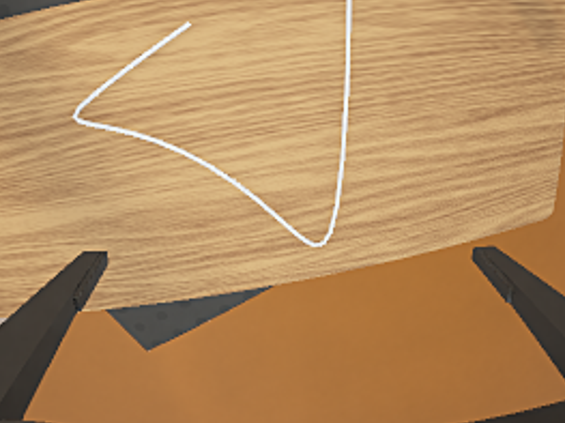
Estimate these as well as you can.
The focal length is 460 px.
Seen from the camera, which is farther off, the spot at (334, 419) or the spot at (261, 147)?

The spot at (334, 419)

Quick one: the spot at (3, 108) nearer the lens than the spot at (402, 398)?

Yes

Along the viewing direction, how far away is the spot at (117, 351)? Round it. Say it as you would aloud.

One hundred fifty-one centimetres

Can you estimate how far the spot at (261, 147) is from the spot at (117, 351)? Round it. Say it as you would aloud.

One hundred thirty-eight centimetres

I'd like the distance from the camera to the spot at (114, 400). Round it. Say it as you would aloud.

One hundred sixty-two centimetres

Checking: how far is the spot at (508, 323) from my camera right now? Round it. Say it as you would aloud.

One hundred eighty-four centimetres

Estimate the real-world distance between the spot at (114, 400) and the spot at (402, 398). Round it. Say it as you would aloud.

One hundred twenty-one centimetres

